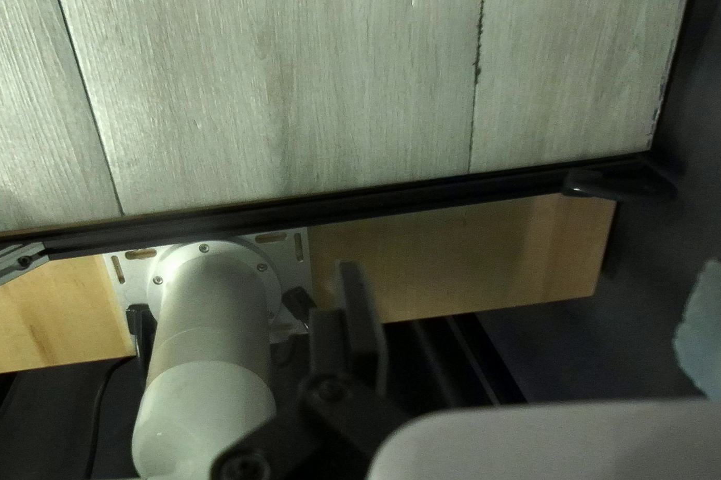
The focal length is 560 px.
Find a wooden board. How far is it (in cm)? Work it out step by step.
Position in the image: (493, 255)
Opposite edges: (313, 279), (604, 241)
Span in the image = sqrt((604 - 313)^2 + (279 - 241)^2) = 293 px
Physical span ≈ 28.5 cm
Depth = focal length * physical span / span in the image = 560 * 28.5 / 293 = 54.5 cm
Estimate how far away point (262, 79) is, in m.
0.434
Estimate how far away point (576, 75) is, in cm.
45.3
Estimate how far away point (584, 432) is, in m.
0.079
